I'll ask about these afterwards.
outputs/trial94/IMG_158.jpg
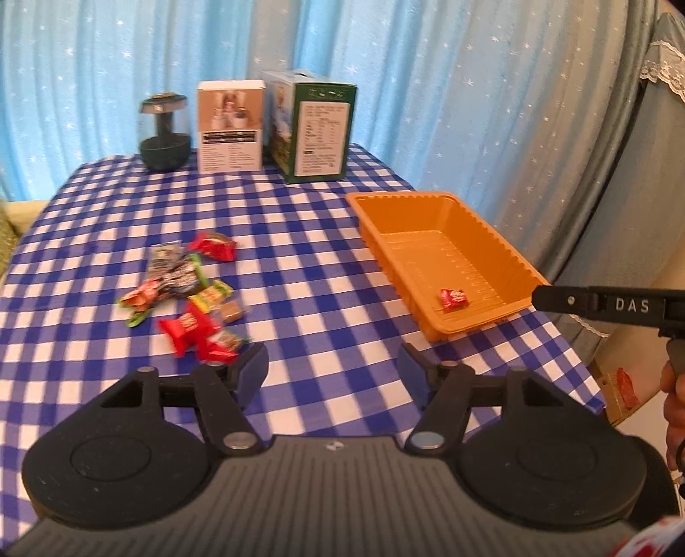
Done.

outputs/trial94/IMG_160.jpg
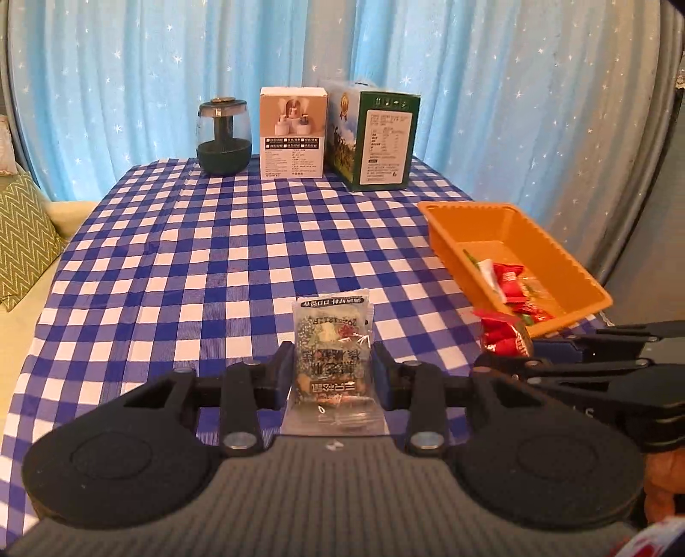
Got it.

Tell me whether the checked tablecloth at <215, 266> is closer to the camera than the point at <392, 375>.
Nope
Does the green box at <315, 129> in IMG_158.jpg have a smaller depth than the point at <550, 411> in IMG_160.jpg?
Nope
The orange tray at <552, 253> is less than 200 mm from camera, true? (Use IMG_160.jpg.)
Nope
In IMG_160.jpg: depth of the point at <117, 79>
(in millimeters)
Roughly 708 mm
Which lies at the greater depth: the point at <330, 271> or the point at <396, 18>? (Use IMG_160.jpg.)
The point at <396, 18>
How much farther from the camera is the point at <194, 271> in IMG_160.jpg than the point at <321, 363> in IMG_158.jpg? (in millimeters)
80 mm
